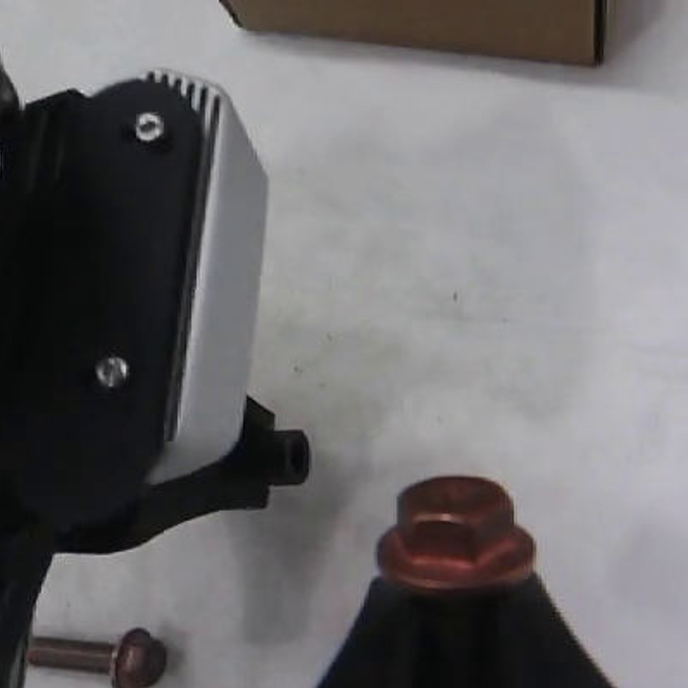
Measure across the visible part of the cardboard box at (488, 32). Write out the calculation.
Physical size ≈ 12.3 cm
Endpoints: (275, 32), (606, 32)
Apparent size = 606 - 275 = 331 px
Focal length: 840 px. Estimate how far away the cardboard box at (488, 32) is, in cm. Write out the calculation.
Depth = focal length × physical size / apparent size = 840 × 12.3 / 331 = 31.2 cm
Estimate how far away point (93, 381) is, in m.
0.138
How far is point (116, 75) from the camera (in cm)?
32.4
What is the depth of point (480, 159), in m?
0.295
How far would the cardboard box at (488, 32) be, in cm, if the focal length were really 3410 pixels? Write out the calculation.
Depth = focal length × physical size / apparent size = 3410 × 12.3 / 331 = 126.7 cm
